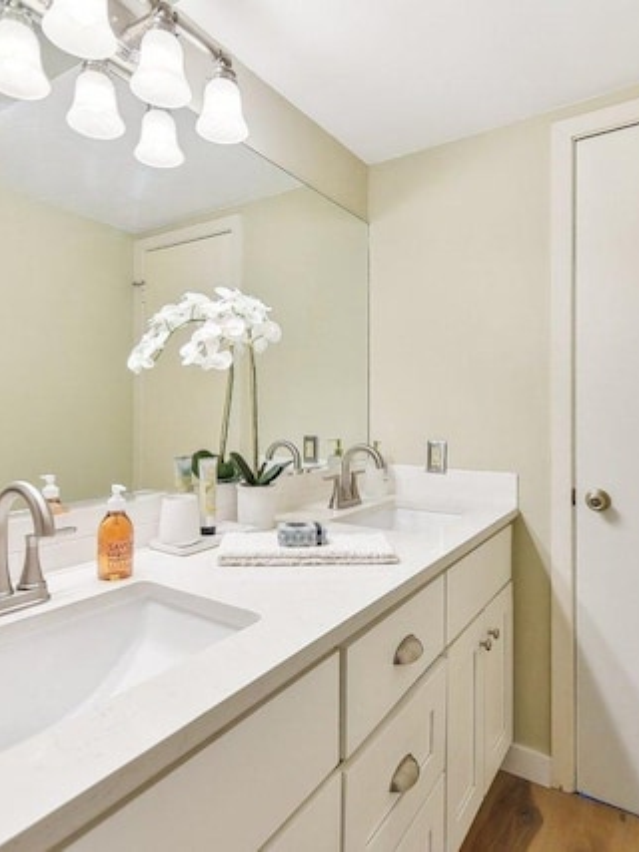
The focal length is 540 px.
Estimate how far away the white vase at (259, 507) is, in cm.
145.5
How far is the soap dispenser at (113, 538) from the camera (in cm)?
102.9
